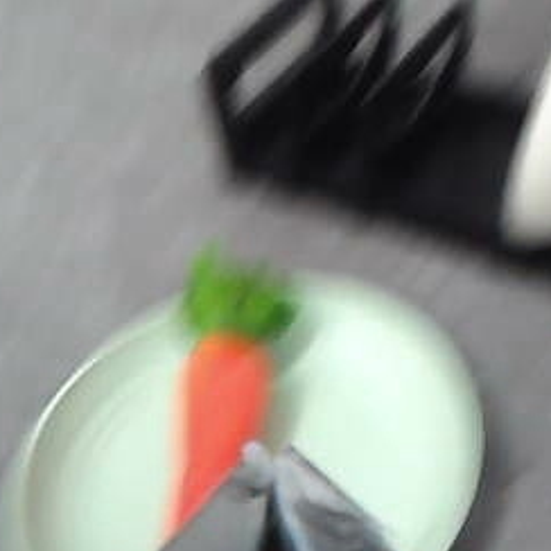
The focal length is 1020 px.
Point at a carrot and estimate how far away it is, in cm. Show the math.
Location: (238, 308)
Edge pixels: (181, 386), (265, 410)
Size in pixels = √((265 − 181)² + (410 − 386)²) = 87 px
Real size ≈ 3.9 cm
Distance from the camera = focal length × real size / size in pixels = 1020 × 3.9 / 87 = 45.7 cm
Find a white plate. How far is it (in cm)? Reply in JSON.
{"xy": [378, 400], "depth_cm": 46.7}
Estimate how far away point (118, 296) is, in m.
0.553
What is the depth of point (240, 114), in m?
0.580
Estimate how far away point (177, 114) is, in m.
0.665
